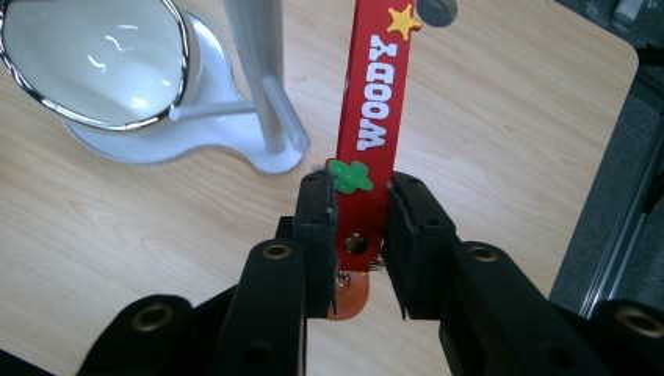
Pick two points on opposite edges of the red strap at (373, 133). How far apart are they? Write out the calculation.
Real size ≈ 1.5 cm
Opposite edges: (340, 128), (396, 138)
Size in pixels = √((396 - 340)² + (138 - 128)²) = 57 px
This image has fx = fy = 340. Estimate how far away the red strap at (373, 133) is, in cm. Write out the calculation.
Distance = focal length · real size / size in pixels = 340 · 1.5 / 57 = 8.9 cm
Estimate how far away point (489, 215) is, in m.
0.368
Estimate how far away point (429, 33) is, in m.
0.381
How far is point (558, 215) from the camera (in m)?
0.378
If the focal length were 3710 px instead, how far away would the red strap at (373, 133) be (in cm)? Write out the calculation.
Distance = focal length · real size / size in pixels = 3710 · 1.5 / 57 = 97.6 cm
